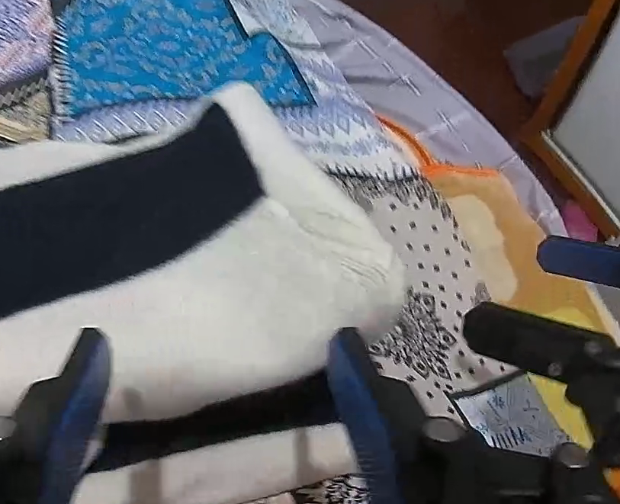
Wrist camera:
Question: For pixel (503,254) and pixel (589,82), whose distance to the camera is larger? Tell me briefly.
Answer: Looks like pixel (589,82).

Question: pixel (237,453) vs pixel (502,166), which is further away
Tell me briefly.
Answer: Pixel (502,166), by depth.

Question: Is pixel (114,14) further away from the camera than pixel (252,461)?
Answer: yes

